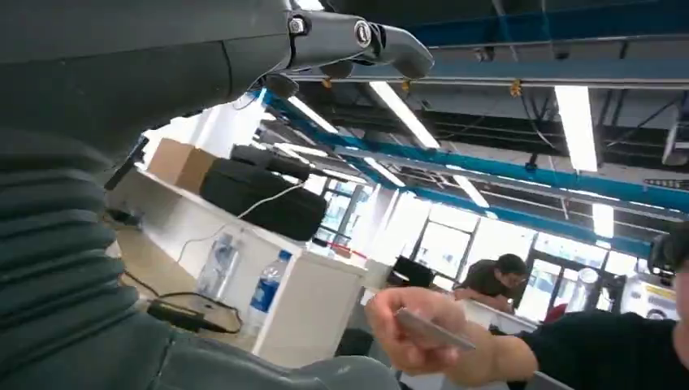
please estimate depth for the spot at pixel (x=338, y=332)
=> 0.714 meters.
